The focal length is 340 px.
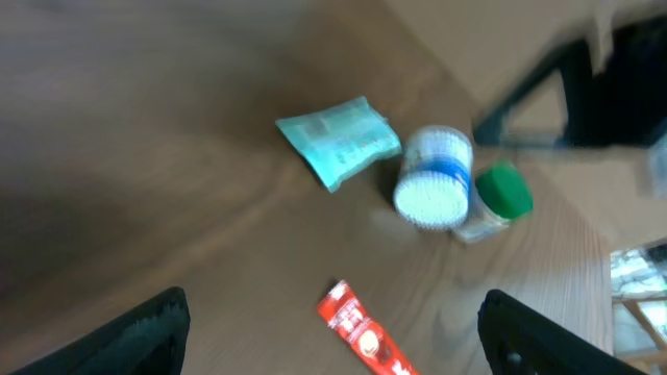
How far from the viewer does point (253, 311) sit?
248 mm

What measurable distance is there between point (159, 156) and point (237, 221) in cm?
7.9

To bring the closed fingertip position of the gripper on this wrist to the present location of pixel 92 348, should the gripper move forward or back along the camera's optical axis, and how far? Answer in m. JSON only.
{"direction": "back", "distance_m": 0.033}

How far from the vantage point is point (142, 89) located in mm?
289

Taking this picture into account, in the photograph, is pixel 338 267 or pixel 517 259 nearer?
pixel 338 267

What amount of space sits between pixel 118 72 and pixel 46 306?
19.2cm

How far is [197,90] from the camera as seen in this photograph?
0.319 meters

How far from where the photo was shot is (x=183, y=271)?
0.776 feet

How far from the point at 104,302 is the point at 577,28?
2.290 feet

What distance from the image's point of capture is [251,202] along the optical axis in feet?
0.955

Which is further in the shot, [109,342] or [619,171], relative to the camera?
[619,171]

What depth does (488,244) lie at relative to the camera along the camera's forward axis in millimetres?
446

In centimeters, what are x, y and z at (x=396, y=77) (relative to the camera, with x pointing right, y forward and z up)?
(9.5, 53.4, 17.4)

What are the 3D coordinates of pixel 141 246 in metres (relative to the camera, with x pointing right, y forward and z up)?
(-0.133, 0.230, -0.040)

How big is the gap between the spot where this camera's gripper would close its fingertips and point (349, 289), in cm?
21.3

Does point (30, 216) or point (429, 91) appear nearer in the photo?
point (30, 216)

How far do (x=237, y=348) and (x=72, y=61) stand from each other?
0.258m

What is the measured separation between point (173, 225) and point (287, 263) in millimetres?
92

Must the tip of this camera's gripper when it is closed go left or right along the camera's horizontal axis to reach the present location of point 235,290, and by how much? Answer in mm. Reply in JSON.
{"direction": "left", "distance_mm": 74}

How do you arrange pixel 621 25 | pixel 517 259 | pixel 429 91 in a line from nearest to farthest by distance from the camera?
1. pixel 621 25
2. pixel 517 259
3. pixel 429 91

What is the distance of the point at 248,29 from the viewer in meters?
0.402

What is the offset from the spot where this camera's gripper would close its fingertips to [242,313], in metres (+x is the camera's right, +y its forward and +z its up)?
(-0.067, 0.148, -0.057)

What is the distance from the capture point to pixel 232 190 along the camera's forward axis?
0.944 feet

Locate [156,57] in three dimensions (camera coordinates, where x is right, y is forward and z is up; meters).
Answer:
(-0.167, 0.313, 0.121)

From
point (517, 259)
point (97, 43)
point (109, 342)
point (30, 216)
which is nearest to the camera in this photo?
point (109, 342)

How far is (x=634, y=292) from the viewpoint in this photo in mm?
1829

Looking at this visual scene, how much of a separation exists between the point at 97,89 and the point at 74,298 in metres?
0.165
